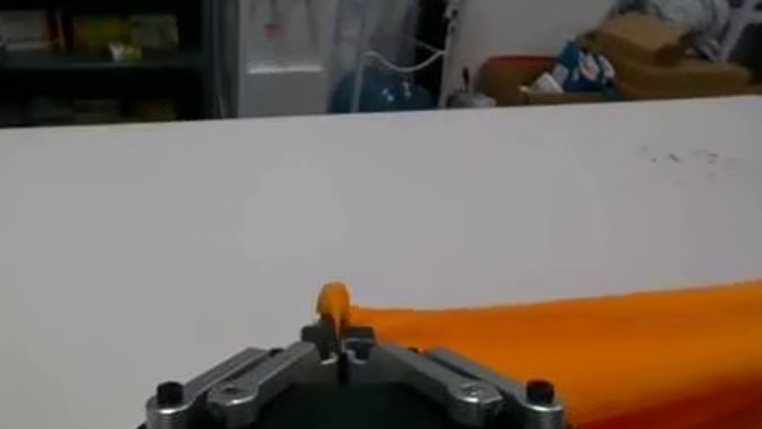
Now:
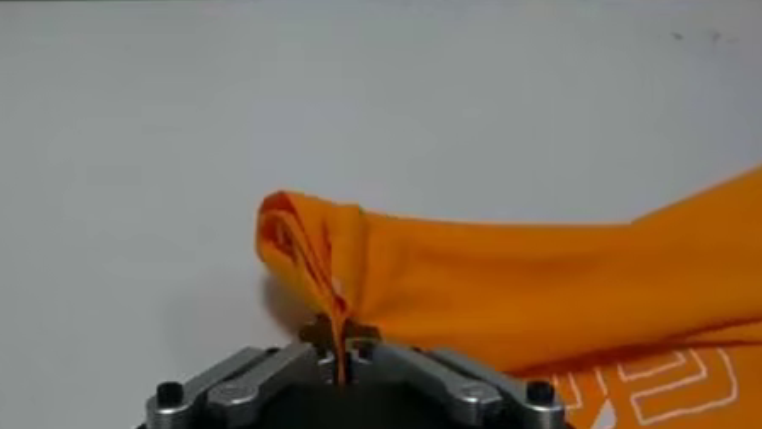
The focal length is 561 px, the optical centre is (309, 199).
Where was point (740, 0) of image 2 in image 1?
[728, 110]
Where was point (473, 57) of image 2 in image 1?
[468, 193]
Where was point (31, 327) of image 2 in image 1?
out of view
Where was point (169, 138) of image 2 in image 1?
[145, 321]
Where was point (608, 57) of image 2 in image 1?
[605, 188]
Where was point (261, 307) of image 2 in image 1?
out of view
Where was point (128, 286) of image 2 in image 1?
out of view
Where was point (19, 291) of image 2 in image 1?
out of view
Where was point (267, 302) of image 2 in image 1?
out of view
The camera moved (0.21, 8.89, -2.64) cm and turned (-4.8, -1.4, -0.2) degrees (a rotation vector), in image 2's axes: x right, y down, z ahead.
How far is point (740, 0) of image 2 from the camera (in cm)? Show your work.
Match in image 1: (728, 110)
Lens distortion: small
Without the rotation = (728, 110) rotated by (4.8, 1.4, 0.2) degrees = (758, 60)
Shift in y = 60 - 0 = 60 px
Pixels from centre = 60 - 199 = -139 px
Depth = (focal length * move down - pixels from centre * move ahead) / shift = (561 * 8.89 - (-139) * (-2.64)) / 60 = (4987.29 - 366.96) / 60 = 4620.33 / 60 = 77.0 cm
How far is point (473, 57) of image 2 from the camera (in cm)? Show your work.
Match in image 1: (468, 193)
Lens distortion: small
Without the rotation = (468, 193) rotated by (4.8, 1.4, 0.2) degrees = (484, 146)
Shift in y = 146 - 57 = 89 px
Pixels from centre = 146 - 199 = -53 px
Depth = (focal length * move down - pixels from centre * move ahead) / shift = (561 * 8.89 - (-53) * (-2.64)) / 89 = (4987.29 - 139.92) / 89 = 4847.37 / 89 = 54.5 cm
